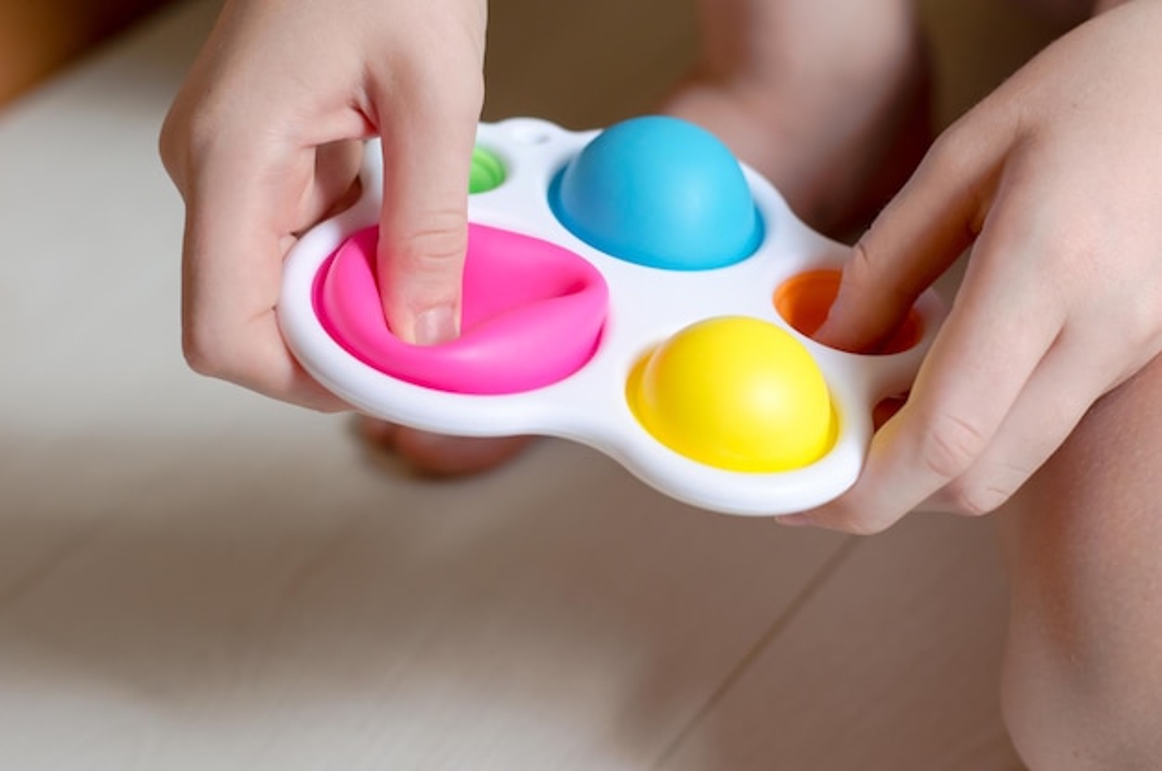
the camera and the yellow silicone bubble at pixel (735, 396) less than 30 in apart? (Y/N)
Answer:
Y
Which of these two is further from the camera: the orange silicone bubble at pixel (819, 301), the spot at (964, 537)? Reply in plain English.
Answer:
The spot at (964, 537) is further.
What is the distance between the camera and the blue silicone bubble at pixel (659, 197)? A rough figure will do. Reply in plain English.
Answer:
Depth: 18 in.
